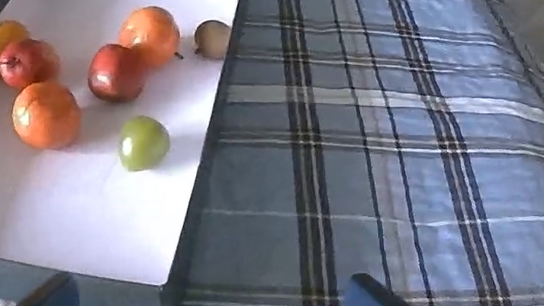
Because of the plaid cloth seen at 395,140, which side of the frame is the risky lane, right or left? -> right
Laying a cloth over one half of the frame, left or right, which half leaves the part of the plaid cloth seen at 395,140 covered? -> right
